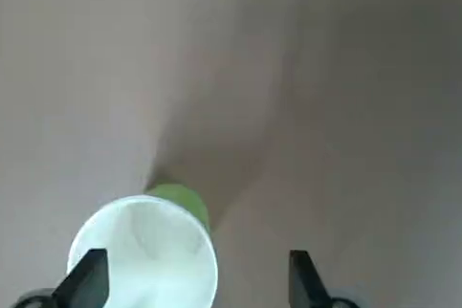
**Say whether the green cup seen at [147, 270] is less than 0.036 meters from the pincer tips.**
No.

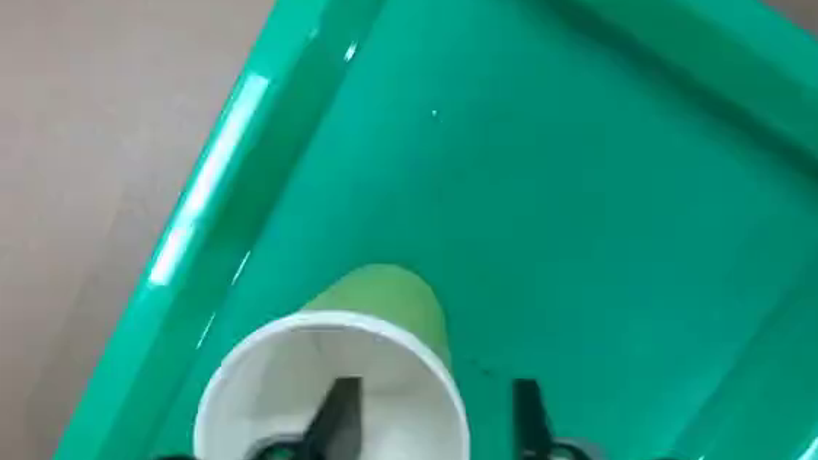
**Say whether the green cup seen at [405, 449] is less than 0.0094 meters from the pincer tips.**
No.

